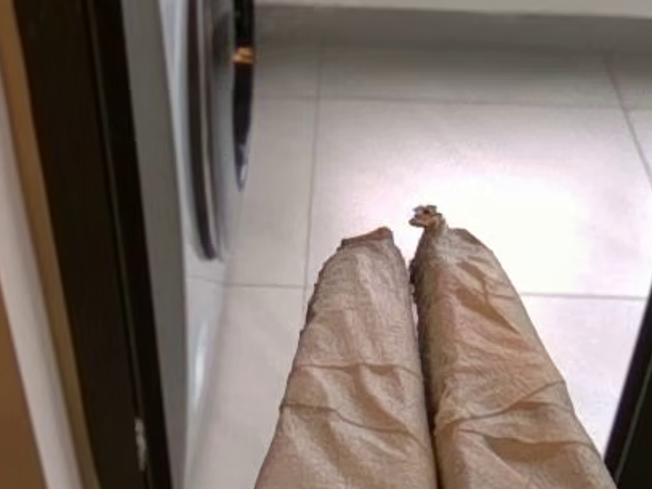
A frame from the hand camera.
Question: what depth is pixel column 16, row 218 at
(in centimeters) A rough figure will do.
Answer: Estimated at 61 centimeters.

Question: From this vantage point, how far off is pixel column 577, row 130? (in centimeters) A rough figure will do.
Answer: Close to 206 centimeters.

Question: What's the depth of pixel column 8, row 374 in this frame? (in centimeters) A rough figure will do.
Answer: About 61 centimeters from the camera.

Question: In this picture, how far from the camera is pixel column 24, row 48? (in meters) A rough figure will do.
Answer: Depth: 0.58 meters.

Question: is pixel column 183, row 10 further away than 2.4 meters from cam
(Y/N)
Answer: N

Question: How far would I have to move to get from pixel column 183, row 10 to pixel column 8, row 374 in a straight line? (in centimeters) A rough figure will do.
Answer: Best guess: 50 centimeters.

